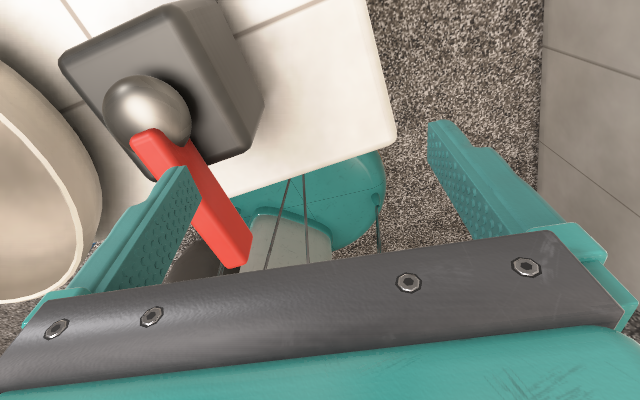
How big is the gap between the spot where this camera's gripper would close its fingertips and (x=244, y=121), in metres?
0.096

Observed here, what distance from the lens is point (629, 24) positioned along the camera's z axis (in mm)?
661

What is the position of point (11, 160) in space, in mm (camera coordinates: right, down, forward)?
(-311, -40, 325)

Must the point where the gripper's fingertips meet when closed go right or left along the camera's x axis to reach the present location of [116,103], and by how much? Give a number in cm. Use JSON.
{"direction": "left", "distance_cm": 10.9}

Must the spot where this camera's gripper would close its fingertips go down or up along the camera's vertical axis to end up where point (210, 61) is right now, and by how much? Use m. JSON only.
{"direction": "up", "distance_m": 0.069}

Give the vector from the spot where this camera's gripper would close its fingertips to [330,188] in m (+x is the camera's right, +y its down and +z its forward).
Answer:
(0.039, -0.019, 0.860)

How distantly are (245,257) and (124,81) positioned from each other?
13.8cm

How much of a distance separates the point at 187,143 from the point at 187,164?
0.017 metres

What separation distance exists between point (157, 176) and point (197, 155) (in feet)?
0.105

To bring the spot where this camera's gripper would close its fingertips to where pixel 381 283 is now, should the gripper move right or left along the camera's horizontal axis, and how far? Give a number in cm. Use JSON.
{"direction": "right", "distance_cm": 1.8}

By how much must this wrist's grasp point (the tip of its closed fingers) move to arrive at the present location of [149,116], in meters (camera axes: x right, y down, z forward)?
(-0.091, -0.030, 0.033)

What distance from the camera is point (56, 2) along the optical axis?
254mm

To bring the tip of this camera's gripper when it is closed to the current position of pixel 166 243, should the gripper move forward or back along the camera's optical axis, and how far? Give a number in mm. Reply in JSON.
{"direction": "back", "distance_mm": 26}

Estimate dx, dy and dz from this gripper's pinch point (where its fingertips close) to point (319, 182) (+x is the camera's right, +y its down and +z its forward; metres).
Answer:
(0.004, -0.037, 0.846)

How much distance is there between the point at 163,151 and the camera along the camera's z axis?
7.45 inches

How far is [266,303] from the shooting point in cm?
6.1

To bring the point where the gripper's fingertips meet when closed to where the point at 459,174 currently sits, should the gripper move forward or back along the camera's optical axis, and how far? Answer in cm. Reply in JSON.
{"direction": "back", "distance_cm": 4.1}

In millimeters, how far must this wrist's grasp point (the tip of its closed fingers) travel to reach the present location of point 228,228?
107

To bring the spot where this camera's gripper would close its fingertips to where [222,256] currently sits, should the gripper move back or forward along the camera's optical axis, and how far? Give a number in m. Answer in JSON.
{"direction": "forward", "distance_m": 0.088}

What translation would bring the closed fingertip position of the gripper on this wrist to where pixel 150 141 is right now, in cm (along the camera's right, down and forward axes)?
(-9.1, -1.6, 3.3)
